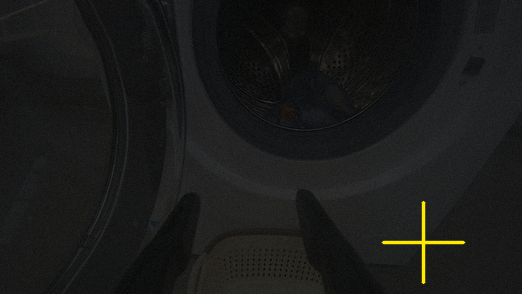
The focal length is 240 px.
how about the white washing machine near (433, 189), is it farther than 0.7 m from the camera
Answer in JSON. {"result": false}
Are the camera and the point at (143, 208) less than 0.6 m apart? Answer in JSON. {"result": true}
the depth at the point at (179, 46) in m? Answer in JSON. {"result_m": 0.30}
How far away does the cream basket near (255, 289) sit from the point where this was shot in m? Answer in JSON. {"result_m": 0.49}
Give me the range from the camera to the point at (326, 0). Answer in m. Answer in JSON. {"result_m": 0.55}
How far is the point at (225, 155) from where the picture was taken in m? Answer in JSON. {"result_m": 0.40}
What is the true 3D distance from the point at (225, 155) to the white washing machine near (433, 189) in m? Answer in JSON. {"result_m": 0.35}
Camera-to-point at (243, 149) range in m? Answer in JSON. {"result_m": 0.40}
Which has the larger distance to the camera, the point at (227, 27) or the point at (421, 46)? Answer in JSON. {"result": "point at (227, 27)"}
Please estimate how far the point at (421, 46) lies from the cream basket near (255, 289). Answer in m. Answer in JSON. {"result_m": 0.51}
